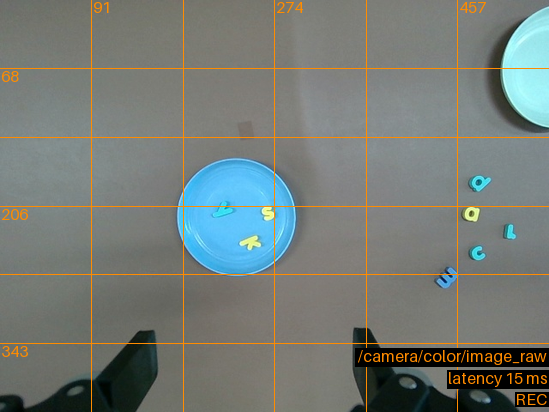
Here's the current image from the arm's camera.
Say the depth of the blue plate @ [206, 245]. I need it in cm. Roughly 57.6 centimetres.
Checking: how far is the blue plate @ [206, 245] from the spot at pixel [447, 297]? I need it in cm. Roughly 44.2 centimetres.
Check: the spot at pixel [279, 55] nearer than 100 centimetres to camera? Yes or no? Yes.
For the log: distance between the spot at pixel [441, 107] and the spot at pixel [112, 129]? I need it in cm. Roughly 56.2 centimetres.
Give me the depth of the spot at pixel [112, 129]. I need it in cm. Roughly 56.1 centimetres.
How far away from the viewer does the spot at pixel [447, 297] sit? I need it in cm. Roughly 59.8 centimetres.
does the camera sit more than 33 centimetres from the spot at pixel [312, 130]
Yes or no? Yes.
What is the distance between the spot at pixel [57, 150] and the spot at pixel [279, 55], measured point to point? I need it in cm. Roughly 41.1 centimetres.
